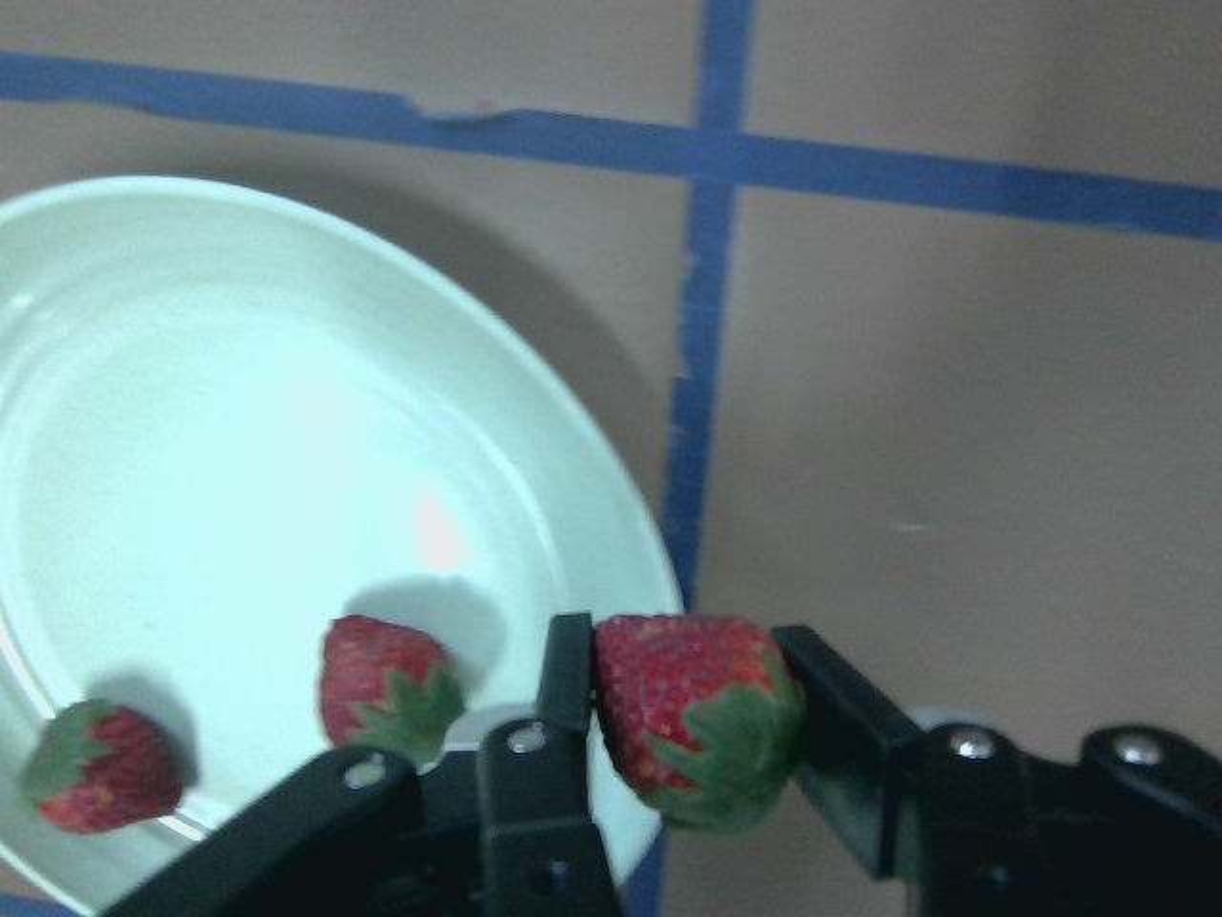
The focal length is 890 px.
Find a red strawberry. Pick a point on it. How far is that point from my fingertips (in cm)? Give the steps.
Where the fingertips would meet: at (690, 672), depth: about 15.9 cm
Red strawberry: at (701, 705), depth: about 12.4 cm
Ahead = object depth - fingertip depth = 12.4 - 15.9 = -3.5 cm
Right of the fingertips: about -0.1 cm
Down from the fingertips: about -0.4 cm
Total distance = sqrt(ahead^2 + right^2 + down^2) = sqrt((-3.5)^2 + (-0.1)^2 + (-0.4)^2) = 3.5 cm
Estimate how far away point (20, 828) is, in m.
0.238
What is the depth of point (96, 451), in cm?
20.9
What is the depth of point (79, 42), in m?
0.186
